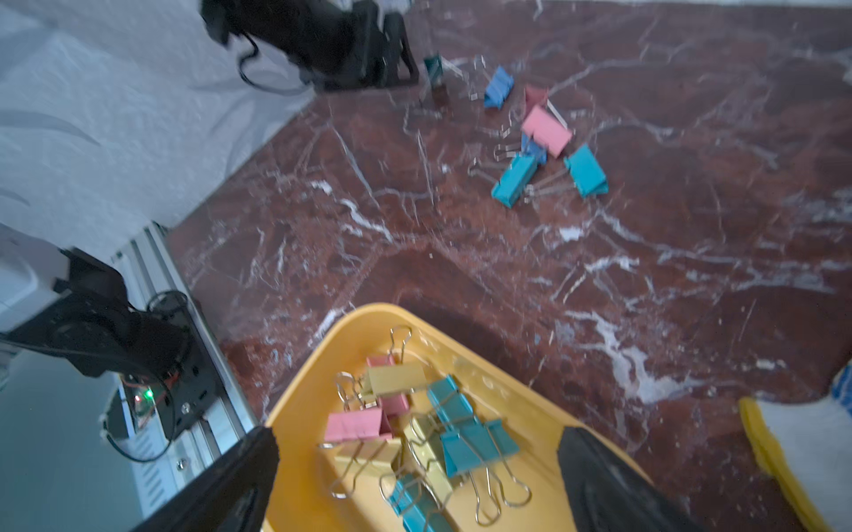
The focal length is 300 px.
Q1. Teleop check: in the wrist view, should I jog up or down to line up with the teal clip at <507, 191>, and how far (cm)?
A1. 1.3 cm up

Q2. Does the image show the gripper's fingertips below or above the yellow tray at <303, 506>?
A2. above

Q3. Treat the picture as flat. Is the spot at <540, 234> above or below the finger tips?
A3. above

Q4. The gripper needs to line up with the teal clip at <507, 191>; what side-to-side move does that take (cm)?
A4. 9.5 cm right

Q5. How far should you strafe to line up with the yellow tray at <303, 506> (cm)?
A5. 8.5 cm left

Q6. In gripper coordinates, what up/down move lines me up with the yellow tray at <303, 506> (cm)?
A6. 16.2 cm down

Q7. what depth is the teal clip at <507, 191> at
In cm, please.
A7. 31.9 cm

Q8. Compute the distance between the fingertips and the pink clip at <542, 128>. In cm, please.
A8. 33.6 cm

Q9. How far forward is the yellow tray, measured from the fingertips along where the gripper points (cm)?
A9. 6.3 cm

